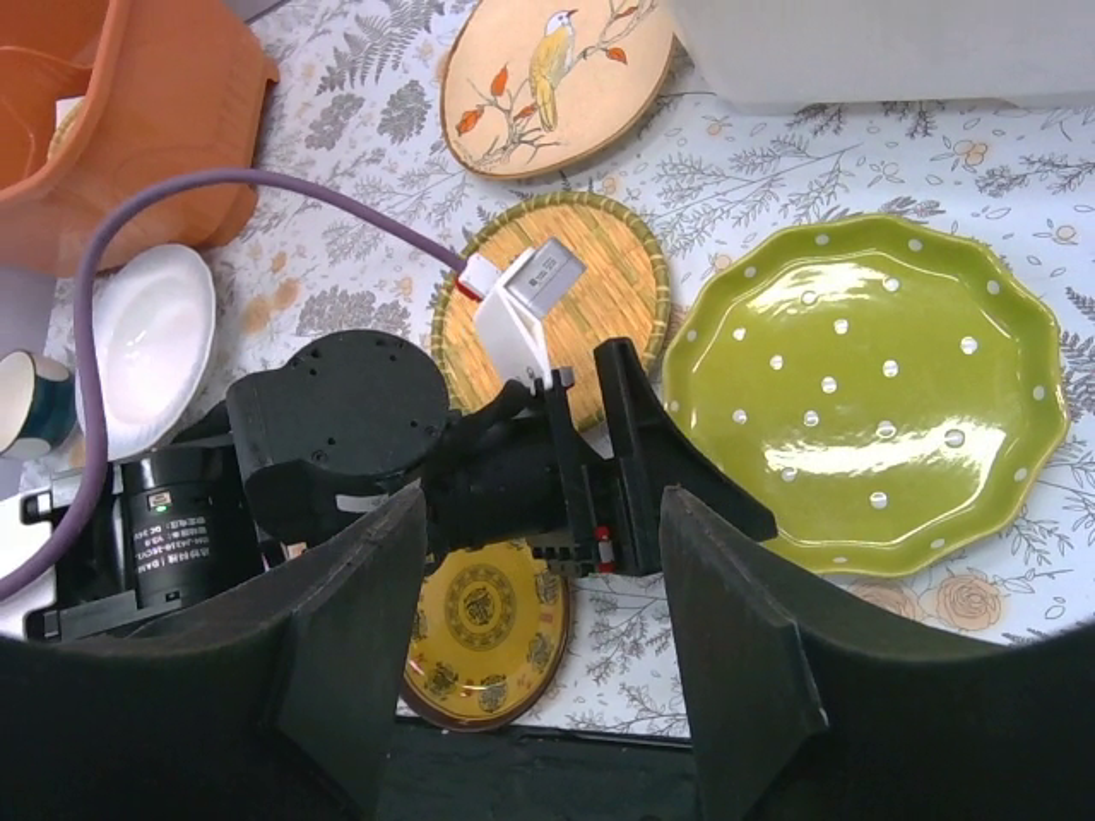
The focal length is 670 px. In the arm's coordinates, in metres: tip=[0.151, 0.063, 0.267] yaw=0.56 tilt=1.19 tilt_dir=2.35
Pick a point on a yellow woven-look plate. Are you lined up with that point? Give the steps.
Yellow woven-look plate: at (621, 291)
Spot straight below the gripper: (763, 558)
Gap right in the picture ≈ -0.075 m
Gap up in the picture ≈ 0.170 m
Picture right, in the arm's axes = (cos(yaw), sin(yaw)) = (cos(0.56), sin(0.56)) = (0.847, 0.531)
Picture up, in the arm's axes = (-sin(yaw), cos(yaw)) = (-0.531, 0.847)
Move = gap right × picture right + gap up × picture up = -0.075 × (0.847, 0.531) + 0.170 × (-0.531, 0.847) = (-0.154, 0.104) m
New position = tip + move = (0.151, 0.063) + (-0.154, 0.104) = (-0.003, 0.167) m
Length of the move = √((-0.154)² + 0.104²) = 0.186 m
Lined up (within 0.02 m)? 0.186 ≥ 0.02, so no
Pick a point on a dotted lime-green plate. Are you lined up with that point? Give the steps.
Dotted lime-green plate: at (864, 372)
Spot straight below the gripper: (763, 558)
Gap right in the picture ≈ 0.061 m
Gap up in the picture ≈ 0.097 m
Picture right, in the arm's axes = (cos(yaw), sin(yaw)) = (cos(0.56), sin(0.56)) = (0.847, 0.531)
Picture up, in the arm's axes = (-sin(yaw), cos(yaw)) = (-0.531, 0.847)
Move = gap right × picture right + gap up × picture up = 0.061 × (0.847, 0.531) + 0.097 × (-0.531, 0.847) = (0.000, 0.115) m
New position = tip + move = (0.151, 0.063) + (0.000, 0.115) = (0.151, 0.178) m
Length of the move = √(0.000² + 0.115²) = 0.115 m
Lined up (within 0.02 m)? 0.115 ≥ 0.02, so no
